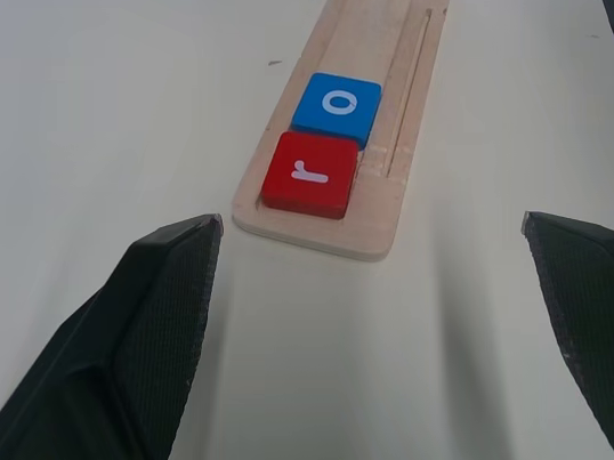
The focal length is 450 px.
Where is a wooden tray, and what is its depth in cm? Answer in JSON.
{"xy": [377, 32], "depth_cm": 21.7}
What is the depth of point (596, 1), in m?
0.228
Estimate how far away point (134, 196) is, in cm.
16.5
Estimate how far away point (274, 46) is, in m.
0.216
